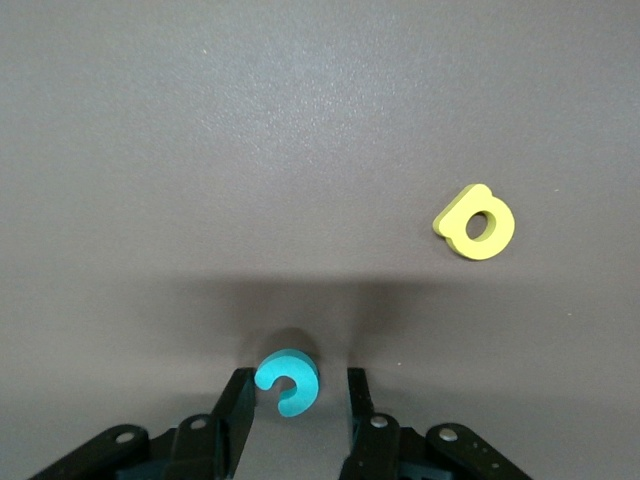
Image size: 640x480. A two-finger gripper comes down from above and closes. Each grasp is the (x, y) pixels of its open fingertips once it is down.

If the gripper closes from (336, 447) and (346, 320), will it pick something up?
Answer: No

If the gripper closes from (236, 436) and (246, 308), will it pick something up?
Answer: No

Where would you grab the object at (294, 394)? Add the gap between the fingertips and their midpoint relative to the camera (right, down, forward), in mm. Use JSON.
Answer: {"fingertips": [[228, 364], [347, 384]], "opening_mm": 47, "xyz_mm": [-14, 51, 150]}

